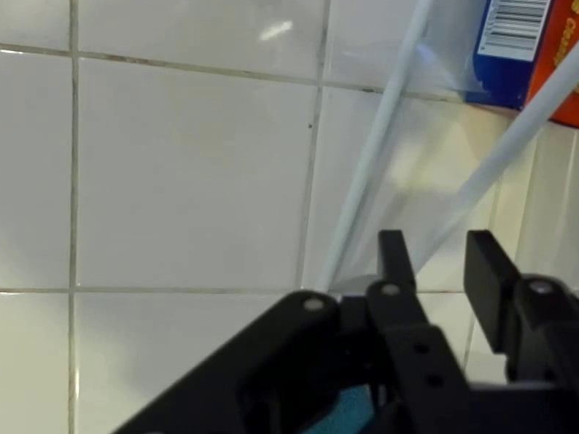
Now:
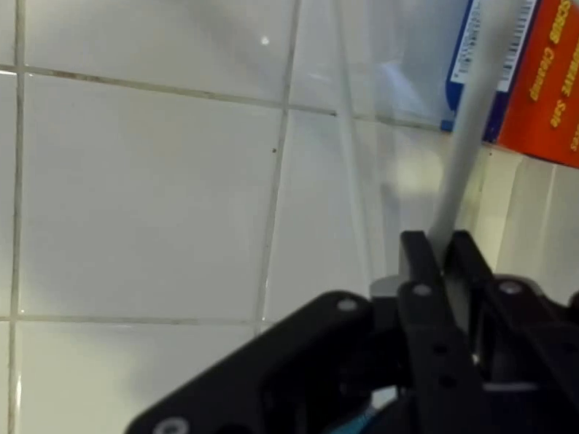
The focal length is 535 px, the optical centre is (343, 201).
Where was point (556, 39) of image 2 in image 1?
[577, 9]
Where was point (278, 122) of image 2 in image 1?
[313, 99]
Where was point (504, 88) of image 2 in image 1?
[529, 58]
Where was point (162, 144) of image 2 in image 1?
[206, 122]
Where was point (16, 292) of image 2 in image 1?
[74, 265]
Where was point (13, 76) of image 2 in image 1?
[68, 61]
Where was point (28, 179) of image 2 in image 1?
[83, 159]
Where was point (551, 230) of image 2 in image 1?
[572, 197]
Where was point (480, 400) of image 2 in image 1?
on the gripper
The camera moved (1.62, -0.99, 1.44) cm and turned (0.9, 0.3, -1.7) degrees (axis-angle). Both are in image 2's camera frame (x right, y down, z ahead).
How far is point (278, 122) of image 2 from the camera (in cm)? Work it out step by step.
In image 1: (313, 99)
Lens distortion: small
Without the rotation = (313, 99) rotated by (-0.9, -0.3, 1.7) degrees = (313, 107)
Parallax in x = 313 - 278 = 35 px
Pixels from centre = 313 - 343 = -30 px
Depth = (focal length * move right - pixels from centre * move ahead) / parallax = (535 * 1.62 - (-30) * 1.44) / 35 = (866.7 - (-43.2)) / 35 = 909.9 / 35 = 26.0 cm
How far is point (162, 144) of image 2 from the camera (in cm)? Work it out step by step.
In image 1: (206, 122)
Lens distortion: small
Without the rotation = (206, 122) rotated by (-0.9, -0.3, 1.7) degrees = (206, 126)
Parallax in x = 206 - 162 = 44 px
Pixels from centre = 206 - 343 = -137 px
Depth = (focal length * move right - pixels from centre * move ahead) / parallax = (535 * 1.62 - (-137) * 1.44) / 44 = (866.7 - (-197.28)) / 44 = 1063.98 / 44 = 24.2 cm
